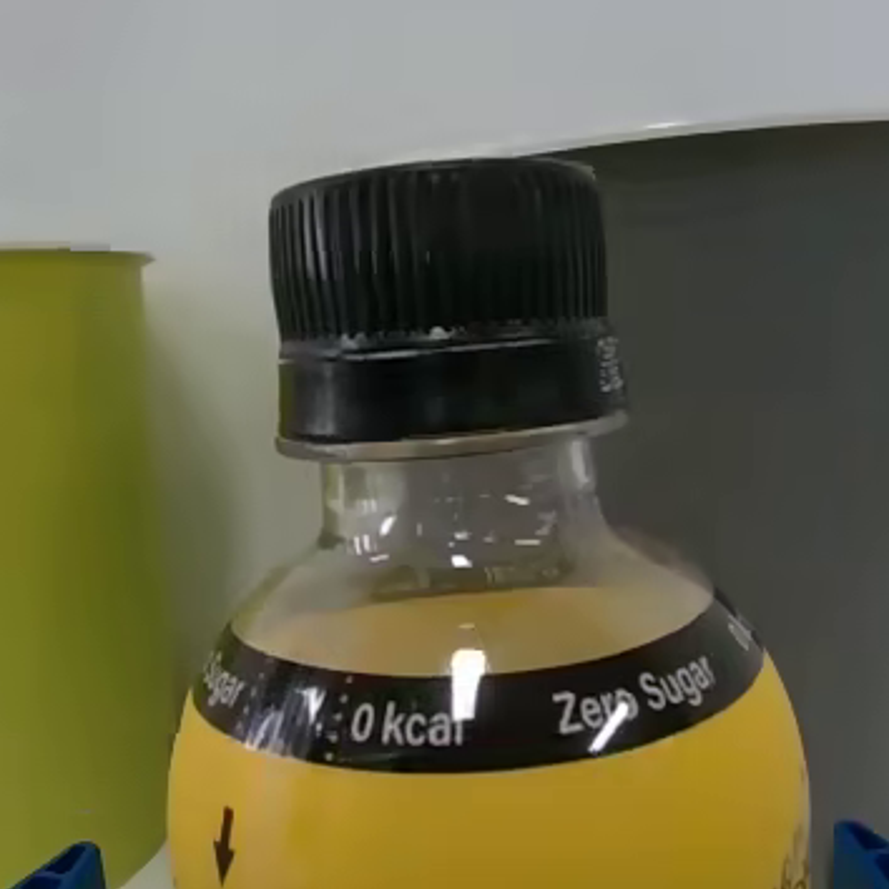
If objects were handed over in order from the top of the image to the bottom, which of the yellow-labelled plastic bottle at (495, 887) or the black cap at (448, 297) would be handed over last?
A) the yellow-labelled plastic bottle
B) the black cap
A)
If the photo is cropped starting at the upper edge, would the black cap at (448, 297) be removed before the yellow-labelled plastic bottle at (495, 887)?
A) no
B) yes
B)
